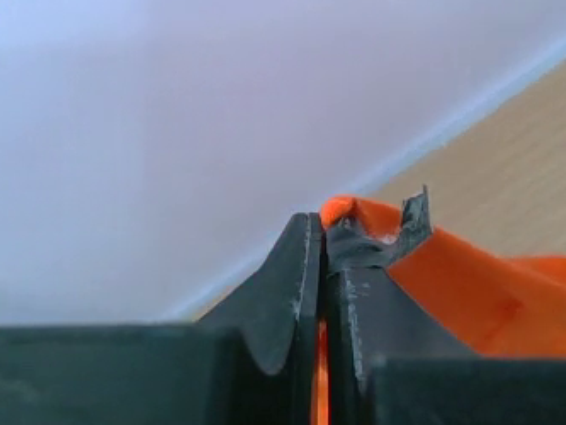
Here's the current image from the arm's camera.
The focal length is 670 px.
The estimated depth of the surface at (262, 45) from the camera is 821 millimetres.
From where the picture was taken, the surface at (281, 255) is about 115 millimetres away.
Measured in 3D, the distance from the surface at (262, 45) to the surface at (77, 313) is 574 millimetres.
The range from the camera to the surface at (274, 301) is 94 millimetres.
From the lens, the surface at (361, 279) is about 103 millimetres away.
In this image, the depth of the surface at (77, 313) is roughly 1133 millimetres.
The camera's distance to the surface at (153, 305) comes out to 1143 millimetres.
